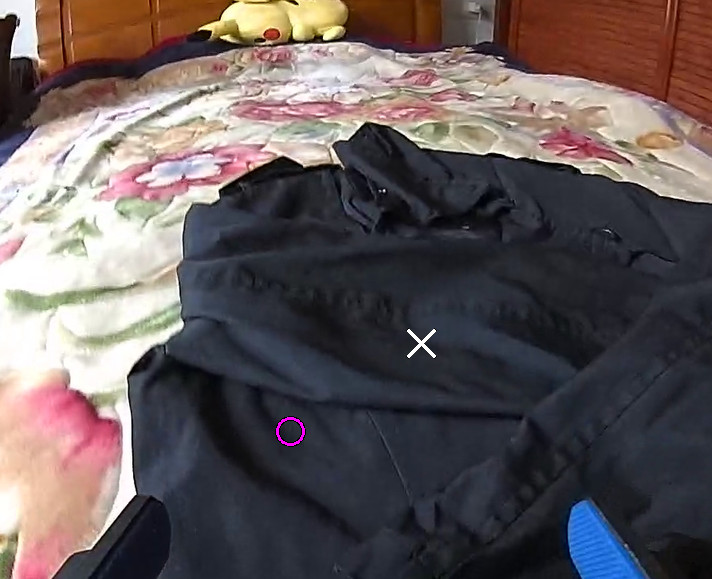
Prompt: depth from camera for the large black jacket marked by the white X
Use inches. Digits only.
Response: 10.3

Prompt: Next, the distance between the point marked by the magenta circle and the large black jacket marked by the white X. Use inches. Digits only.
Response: 3.5

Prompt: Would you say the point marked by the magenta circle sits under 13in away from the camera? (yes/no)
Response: Yes

